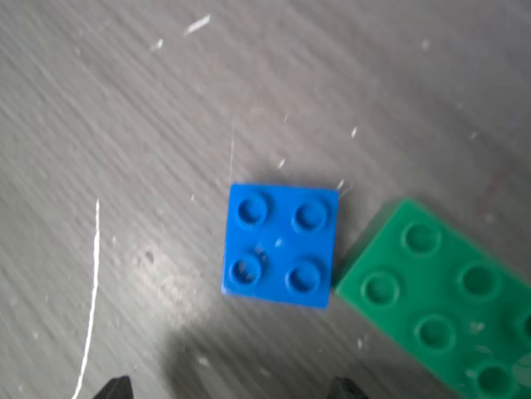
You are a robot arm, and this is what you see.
Need to move the gripper toward the blue brick at (x=282, y=221) — which way sideways should it go?
Answer:
right
which way should the gripper go, right or left, to line up with the small green brick at (x=530, y=365)?
Answer:
right
If someone slid the blue brick at (x=282, y=221) over to the small green brick at (x=530, y=365), would it travel up or down in the frame?
Answer:
down
